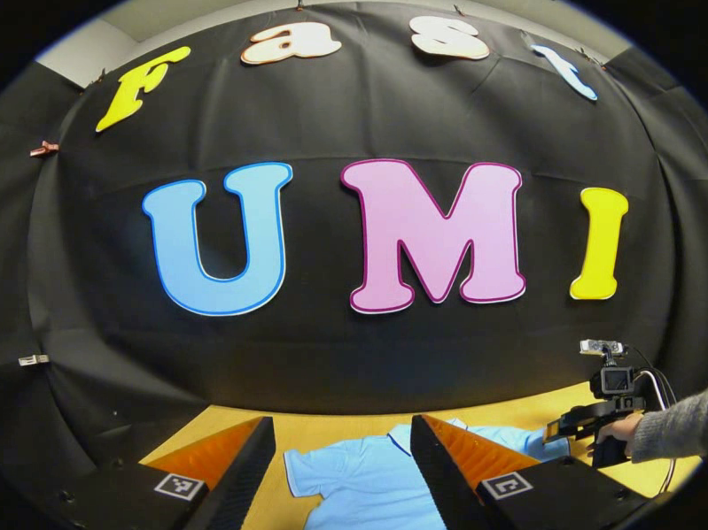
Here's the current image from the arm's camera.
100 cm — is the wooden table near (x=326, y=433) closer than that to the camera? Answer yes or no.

yes

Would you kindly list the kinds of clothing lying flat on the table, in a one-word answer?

Shirt

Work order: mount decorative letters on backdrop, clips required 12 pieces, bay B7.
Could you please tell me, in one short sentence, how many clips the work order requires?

The work order requires 12 pieces.

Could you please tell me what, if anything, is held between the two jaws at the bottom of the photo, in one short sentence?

The gripper's jaws are open and aren't holding anything.

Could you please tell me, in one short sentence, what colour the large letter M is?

The letter M is pink with a darker pink outline.

